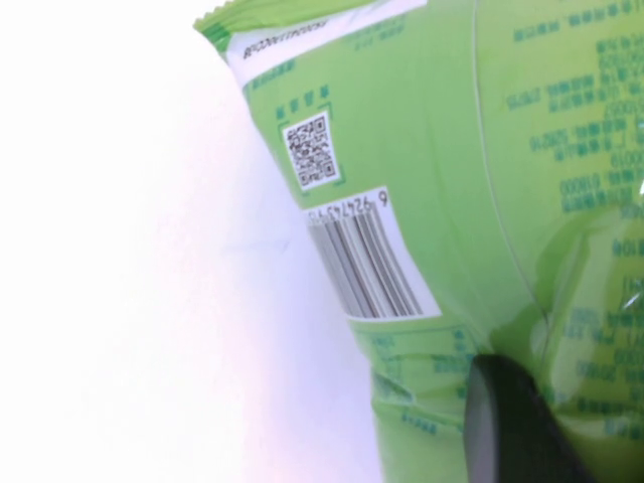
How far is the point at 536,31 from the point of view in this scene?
99mm

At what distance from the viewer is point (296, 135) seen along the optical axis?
119 millimetres

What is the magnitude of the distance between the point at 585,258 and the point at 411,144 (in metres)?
0.035

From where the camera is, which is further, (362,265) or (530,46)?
(362,265)

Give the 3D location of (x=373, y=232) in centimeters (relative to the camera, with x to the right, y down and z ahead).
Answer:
(1.1, -0.3, 11.7)

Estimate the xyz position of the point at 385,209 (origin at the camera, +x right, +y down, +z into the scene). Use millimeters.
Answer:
(13, -8, 114)

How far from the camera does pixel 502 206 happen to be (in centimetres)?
10.3

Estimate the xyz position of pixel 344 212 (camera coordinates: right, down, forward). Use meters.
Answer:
(0.005, -0.007, 0.119)

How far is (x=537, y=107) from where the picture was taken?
10.0cm

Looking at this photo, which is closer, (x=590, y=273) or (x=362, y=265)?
(x=590, y=273)

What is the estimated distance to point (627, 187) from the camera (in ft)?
0.314

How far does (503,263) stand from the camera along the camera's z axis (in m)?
0.107

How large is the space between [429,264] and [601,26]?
4.8 centimetres

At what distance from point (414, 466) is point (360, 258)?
0.162 feet

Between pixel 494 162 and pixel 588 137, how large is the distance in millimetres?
15

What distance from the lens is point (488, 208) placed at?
0.343 feet

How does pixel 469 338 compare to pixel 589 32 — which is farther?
pixel 469 338

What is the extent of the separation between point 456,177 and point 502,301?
2.4cm

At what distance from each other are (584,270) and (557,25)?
0.040m

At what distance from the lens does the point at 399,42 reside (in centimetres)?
11.0

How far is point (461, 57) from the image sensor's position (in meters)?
0.105
